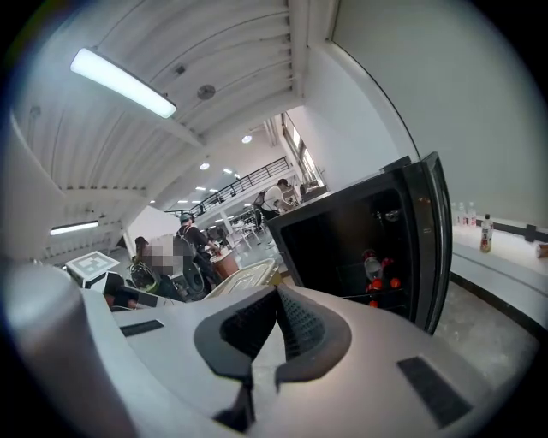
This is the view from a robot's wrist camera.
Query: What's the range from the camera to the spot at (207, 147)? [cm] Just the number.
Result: 232
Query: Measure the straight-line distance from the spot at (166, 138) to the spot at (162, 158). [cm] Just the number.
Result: 64
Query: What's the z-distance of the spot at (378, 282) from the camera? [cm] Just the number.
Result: 41
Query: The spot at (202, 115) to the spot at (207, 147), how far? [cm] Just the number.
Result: 68
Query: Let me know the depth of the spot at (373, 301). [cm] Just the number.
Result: 38
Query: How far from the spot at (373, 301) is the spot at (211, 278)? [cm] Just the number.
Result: 235
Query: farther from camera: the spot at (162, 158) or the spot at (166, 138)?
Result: spot at (162, 158)
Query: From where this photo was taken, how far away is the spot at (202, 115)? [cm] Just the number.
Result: 176
